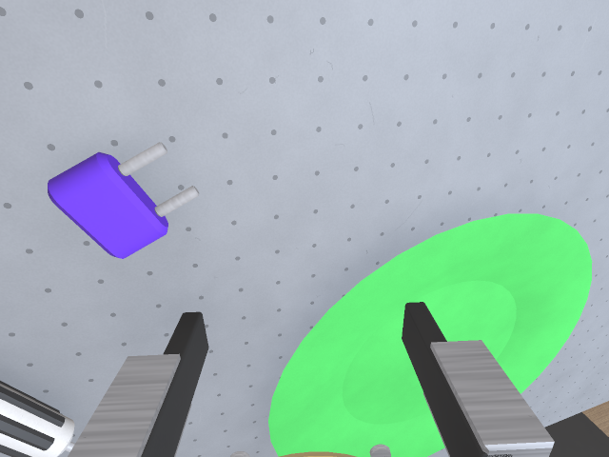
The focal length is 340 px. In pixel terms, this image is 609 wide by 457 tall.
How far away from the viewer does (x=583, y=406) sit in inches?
17.02

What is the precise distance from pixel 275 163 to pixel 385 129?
0.051 meters

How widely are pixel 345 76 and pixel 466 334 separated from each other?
206mm

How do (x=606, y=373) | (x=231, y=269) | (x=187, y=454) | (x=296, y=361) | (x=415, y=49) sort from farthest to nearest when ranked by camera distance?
1. (x=606, y=373)
2. (x=187, y=454)
3. (x=296, y=361)
4. (x=231, y=269)
5. (x=415, y=49)

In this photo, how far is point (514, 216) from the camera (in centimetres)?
18.0

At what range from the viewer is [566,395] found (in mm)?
392

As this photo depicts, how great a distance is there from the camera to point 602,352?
0.361 m

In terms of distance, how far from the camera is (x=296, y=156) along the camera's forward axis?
14.0cm

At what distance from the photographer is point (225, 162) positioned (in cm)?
13.2

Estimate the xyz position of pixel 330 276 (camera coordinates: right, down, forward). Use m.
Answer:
(0.014, 0.026, 0.180)

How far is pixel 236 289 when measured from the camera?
0.538 ft

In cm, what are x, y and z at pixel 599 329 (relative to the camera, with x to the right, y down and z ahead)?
(29.0, 9.9, 32.9)

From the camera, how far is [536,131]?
6.92 inches

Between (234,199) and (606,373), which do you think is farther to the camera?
(606,373)

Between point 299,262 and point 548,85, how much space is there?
0.490ft

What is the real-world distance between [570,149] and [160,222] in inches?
8.63

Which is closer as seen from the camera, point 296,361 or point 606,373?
point 296,361

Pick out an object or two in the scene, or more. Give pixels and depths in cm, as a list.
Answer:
- plate [469,297]: 22.3 cm
- plug [114,202]: 11.2 cm
- screwdriver [31,426]: 14.5 cm
